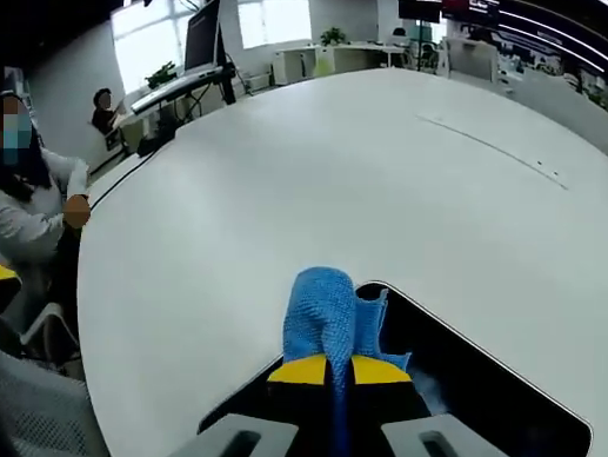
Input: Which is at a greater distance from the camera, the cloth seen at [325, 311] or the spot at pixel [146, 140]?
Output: spot at pixel [146, 140]
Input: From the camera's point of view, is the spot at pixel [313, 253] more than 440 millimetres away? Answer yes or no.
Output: no
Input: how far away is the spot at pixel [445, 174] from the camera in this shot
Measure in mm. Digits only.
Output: 239
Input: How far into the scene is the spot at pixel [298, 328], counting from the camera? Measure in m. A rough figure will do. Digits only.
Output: 0.11
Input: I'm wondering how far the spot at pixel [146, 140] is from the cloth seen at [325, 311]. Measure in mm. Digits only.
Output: 538
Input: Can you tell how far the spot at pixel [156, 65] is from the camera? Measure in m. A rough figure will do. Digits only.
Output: 2.88
